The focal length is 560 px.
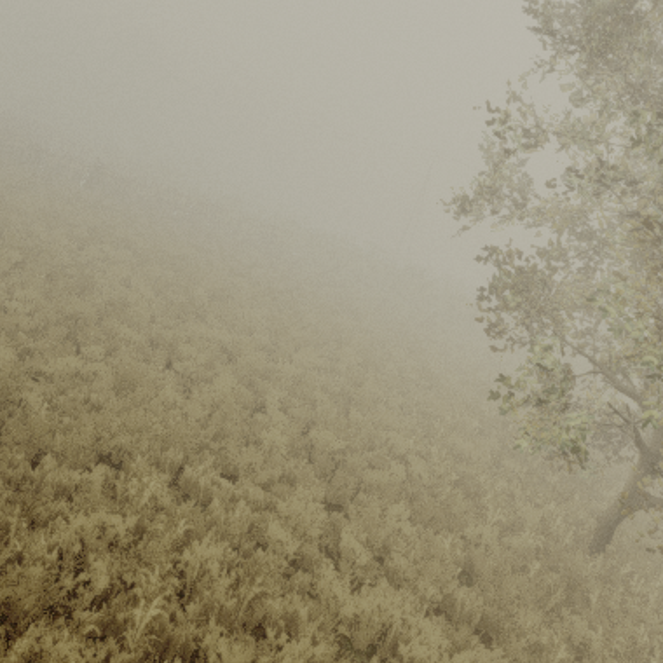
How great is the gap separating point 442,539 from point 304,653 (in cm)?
349

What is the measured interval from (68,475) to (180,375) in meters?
4.19

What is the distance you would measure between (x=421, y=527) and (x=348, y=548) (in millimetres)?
1866

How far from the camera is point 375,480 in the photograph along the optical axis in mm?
10095

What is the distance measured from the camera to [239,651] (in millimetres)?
5492

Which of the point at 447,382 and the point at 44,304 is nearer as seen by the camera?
the point at 44,304

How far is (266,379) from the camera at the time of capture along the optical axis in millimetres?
12826

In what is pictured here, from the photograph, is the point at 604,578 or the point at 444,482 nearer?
the point at 604,578

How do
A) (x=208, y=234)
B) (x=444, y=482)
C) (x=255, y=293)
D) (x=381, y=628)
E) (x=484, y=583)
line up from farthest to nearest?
(x=208, y=234), (x=255, y=293), (x=444, y=482), (x=484, y=583), (x=381, y=628)

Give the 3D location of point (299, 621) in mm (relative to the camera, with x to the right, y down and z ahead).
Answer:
(-346, 2990, 6328)

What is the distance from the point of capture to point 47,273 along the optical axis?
43.2 feet

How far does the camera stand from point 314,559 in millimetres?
7350

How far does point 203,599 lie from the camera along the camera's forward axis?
5.97 m

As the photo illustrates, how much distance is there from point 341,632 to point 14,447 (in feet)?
14.4

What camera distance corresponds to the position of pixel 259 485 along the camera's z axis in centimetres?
855

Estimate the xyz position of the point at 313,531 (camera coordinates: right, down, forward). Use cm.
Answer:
(-24, 245, 743)

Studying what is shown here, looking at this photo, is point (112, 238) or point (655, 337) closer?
point (655, 337)

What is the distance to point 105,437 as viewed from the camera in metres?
7.64

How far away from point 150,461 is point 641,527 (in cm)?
968

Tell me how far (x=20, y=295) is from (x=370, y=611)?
29.0ft

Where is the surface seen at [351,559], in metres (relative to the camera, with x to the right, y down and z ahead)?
(0.24, 2.80, 7.48)

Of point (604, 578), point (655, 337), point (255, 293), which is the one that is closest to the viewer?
point (655, 337)
